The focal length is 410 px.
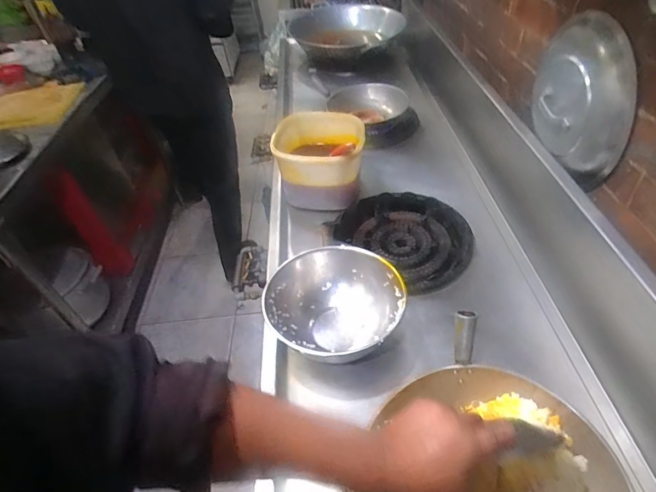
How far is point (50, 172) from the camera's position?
4.075 ft

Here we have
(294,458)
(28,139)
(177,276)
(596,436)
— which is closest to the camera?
(294,458)

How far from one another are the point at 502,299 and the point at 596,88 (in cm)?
43.3

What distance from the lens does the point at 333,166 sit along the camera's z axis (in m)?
0.976

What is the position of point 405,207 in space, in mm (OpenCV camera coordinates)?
(209, -103, 1065)

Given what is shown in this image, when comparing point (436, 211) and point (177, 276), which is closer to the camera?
point (436, 211)

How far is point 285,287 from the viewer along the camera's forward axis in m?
0.805

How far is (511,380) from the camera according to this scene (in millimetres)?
587

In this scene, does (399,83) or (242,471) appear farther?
(399,83)

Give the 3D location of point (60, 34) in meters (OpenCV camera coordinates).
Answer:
(-0.987, -0.786, 1.615)

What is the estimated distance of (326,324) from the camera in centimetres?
83.0

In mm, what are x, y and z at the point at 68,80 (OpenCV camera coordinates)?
(-880, -567, 1486)

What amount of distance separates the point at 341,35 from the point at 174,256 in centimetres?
133.3

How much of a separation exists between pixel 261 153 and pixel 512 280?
96.3 cm

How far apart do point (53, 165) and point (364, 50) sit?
1.158 meters

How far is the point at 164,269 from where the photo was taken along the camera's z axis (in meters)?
2.117

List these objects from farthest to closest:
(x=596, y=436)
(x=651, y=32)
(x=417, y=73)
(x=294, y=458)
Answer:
(x=417, y=73), (x=651, y=32), (x=596, y=436), (x=294, y=458)

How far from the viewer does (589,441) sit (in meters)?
0.519

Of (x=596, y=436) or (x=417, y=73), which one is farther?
(x=417, y=73)

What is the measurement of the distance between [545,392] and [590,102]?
542mm

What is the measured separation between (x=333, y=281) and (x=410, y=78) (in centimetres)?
100.0

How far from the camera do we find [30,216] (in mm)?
1333

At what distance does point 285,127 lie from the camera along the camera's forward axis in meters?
1.105
